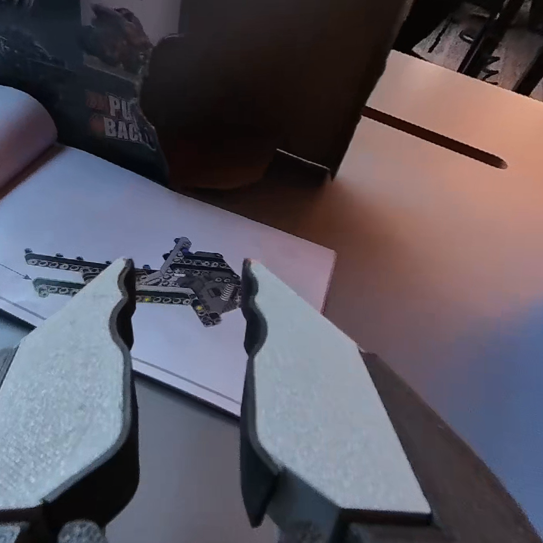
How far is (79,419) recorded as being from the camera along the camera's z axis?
0.228 feet

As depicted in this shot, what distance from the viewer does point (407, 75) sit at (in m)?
0.497

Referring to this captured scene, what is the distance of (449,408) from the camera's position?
221 mm

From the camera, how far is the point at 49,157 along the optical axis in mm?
254

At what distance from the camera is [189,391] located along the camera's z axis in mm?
181

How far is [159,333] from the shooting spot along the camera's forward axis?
19.7cm

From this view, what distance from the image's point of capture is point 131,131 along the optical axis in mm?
255

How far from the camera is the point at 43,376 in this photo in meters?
0.077

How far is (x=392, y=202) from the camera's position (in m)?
0.329
